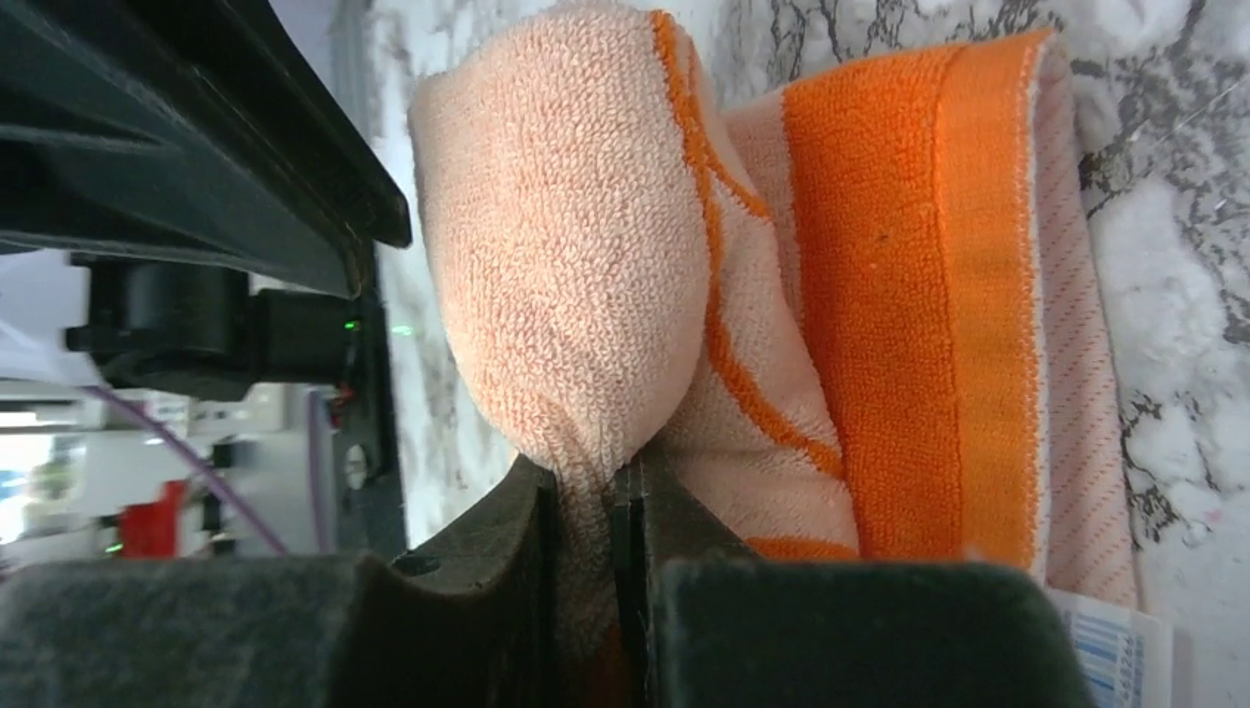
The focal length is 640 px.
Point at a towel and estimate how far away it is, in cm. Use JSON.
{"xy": [774, 283], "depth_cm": 13.2}
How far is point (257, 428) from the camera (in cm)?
59.7
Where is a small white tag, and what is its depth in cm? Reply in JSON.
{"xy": [1122, 637], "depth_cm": 12.2}
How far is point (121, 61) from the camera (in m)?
0.099
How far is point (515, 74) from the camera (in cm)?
11.0
